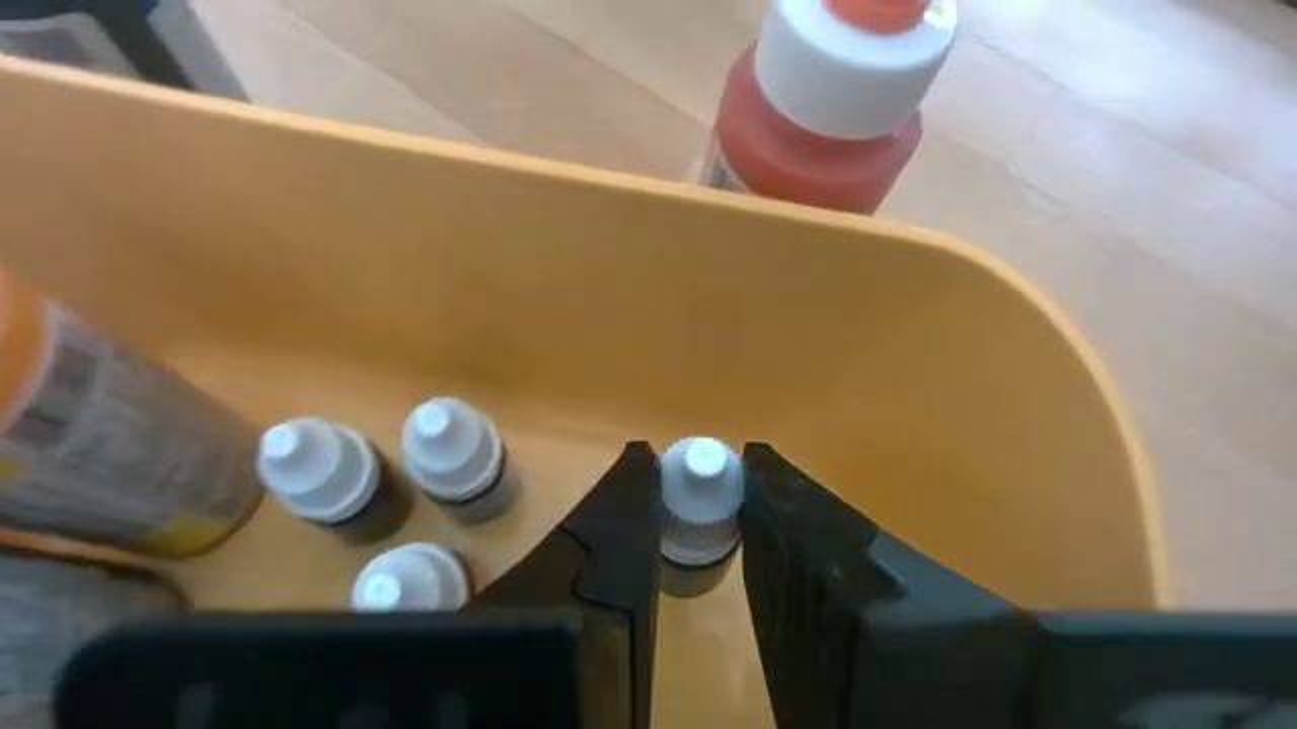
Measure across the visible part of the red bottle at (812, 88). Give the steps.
Real size ≈ 3.1 cm
Endpoints: (734, 68), (918, 116)
Size in pixels = √((918 − 734)² + (116 − 68)²) = 190 px
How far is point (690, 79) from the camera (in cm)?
21.5
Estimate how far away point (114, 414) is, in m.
0.101
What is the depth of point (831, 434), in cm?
14.6
